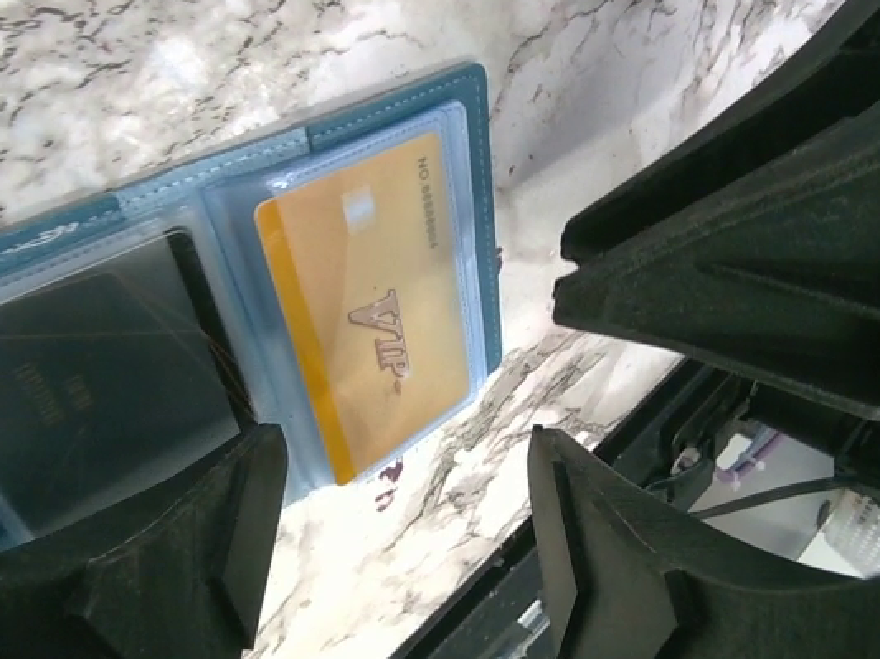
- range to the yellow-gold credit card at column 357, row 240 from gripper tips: 5 centimetres
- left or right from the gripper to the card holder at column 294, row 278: left
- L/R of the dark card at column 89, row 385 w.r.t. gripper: left
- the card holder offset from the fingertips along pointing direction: 3 centimetres
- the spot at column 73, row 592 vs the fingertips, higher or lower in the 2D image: lower
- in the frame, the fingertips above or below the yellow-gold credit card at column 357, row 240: below
